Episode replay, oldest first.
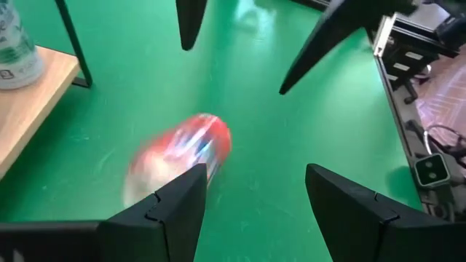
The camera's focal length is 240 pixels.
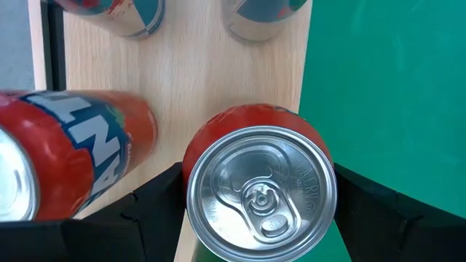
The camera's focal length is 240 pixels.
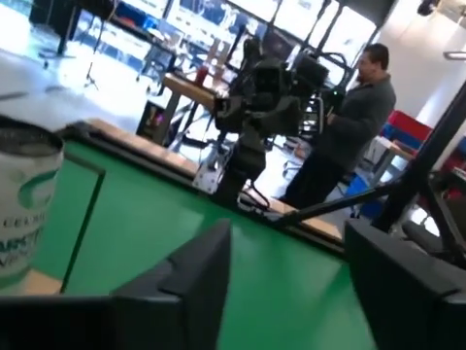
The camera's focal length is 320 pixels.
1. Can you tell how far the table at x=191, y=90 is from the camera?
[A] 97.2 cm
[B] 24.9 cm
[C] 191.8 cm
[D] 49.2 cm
C
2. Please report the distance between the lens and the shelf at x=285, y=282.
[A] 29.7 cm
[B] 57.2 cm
B
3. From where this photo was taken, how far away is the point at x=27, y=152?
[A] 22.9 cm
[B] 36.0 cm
A
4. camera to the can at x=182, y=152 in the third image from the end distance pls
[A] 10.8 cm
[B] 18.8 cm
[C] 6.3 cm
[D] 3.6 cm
B
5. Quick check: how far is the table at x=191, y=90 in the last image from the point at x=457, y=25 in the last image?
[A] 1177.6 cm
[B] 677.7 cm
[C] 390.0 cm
C
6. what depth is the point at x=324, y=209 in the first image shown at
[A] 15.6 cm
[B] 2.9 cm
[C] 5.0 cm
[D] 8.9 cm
D
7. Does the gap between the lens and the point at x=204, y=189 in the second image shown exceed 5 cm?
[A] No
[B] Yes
B
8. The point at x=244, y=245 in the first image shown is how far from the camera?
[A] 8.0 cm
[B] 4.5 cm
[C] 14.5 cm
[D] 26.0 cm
D
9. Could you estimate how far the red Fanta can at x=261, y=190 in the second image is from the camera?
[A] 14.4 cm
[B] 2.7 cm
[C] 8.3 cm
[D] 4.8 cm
C
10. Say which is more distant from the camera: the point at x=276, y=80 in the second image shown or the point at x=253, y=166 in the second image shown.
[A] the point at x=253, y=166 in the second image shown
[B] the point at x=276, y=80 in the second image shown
B
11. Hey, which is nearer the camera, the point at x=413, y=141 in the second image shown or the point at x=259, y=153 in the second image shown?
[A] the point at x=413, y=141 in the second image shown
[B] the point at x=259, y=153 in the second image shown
B
